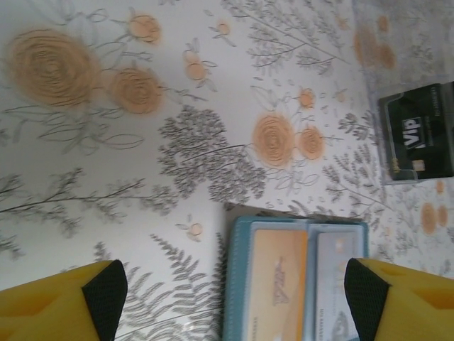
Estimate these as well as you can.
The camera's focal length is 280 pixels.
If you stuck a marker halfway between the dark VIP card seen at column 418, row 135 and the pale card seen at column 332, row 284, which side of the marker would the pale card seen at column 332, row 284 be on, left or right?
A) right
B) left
B
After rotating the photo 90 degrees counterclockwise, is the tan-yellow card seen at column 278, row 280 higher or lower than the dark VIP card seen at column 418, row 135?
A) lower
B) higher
A
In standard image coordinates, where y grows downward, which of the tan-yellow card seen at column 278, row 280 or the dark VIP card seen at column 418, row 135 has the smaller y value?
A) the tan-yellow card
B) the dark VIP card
B
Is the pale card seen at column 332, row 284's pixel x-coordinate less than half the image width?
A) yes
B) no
B
